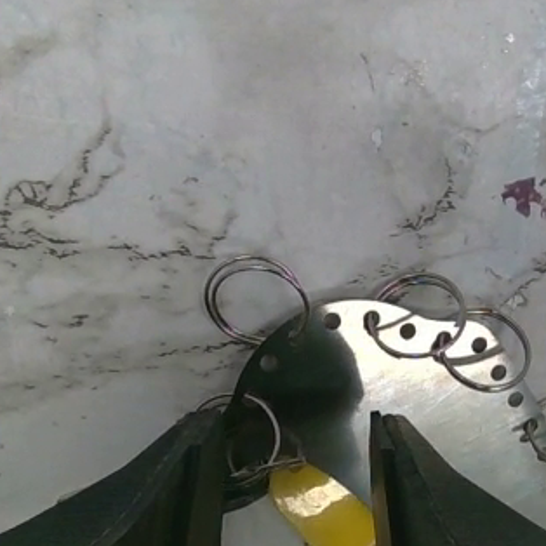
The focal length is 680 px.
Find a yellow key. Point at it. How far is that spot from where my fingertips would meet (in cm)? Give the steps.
Where the fingertips would meet: at (296, 428), depth ~ 14.9 cm
Yellow key: at (315, 503), depth ~ 17.6 cm
Ahead = object depth - fingertip depth = 17.6 - 14.9 = 2.7 cm
Right of the fingertips ~ 0.4 cm
Down from the fingertips ~ 2.3 cm
Total distance = sqrt(ahead**2 + right**2 + down**2) = sqrt(2.7**2 + 0.4**2 + 2.3**2) = 3.6 cm
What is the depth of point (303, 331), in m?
0.165
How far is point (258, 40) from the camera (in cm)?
14.5
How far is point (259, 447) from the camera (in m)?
0.171
